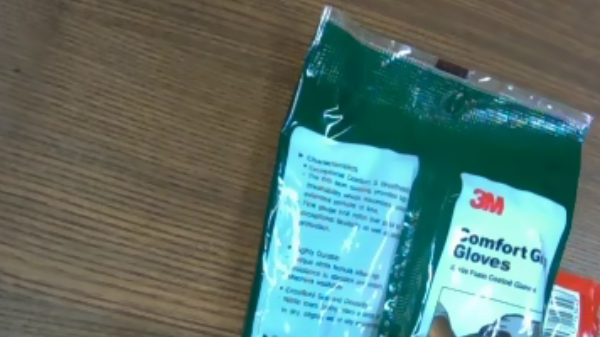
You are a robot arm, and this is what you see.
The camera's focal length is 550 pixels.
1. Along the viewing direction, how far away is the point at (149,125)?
Its depth is about 7.8 inches.
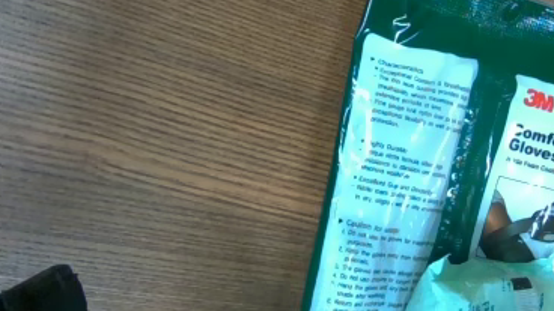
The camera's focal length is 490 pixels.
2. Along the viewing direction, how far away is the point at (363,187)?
Its depth is about 7.7 inches.
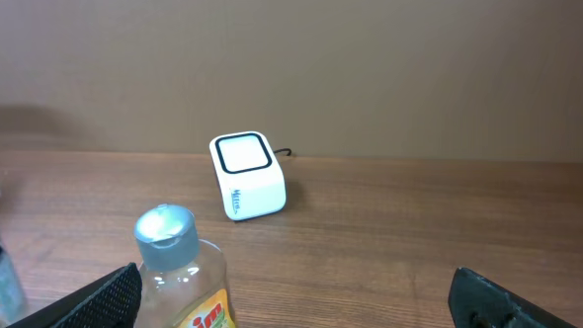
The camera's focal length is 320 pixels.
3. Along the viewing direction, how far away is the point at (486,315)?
Its depth is about 3.0 inches.
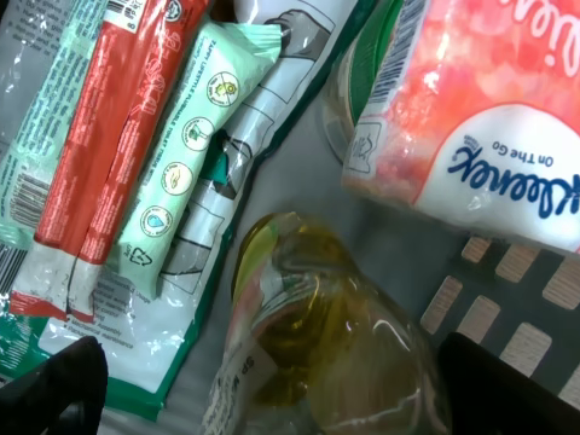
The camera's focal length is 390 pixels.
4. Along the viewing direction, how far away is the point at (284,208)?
Its depth is about 7.4 inches.
